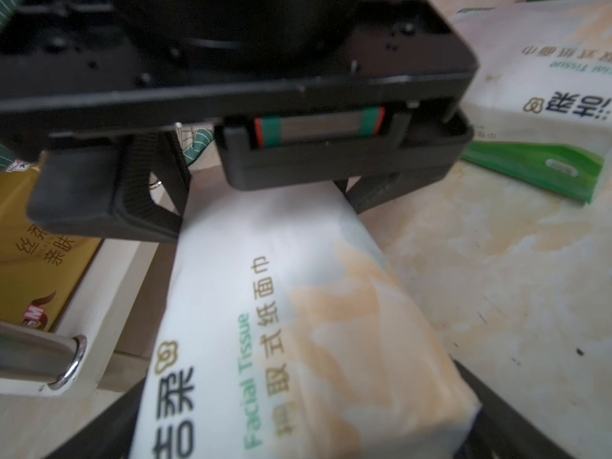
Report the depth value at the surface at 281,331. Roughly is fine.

Estimated at 3 in.

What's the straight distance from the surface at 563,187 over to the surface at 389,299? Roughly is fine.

roughly 6 in

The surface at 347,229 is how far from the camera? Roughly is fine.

It's roughly 4 in from the lens.

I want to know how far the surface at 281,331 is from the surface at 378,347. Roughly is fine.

It's about 1 in.

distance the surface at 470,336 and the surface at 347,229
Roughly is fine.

I get 4 in.

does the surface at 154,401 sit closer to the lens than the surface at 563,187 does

Yes.

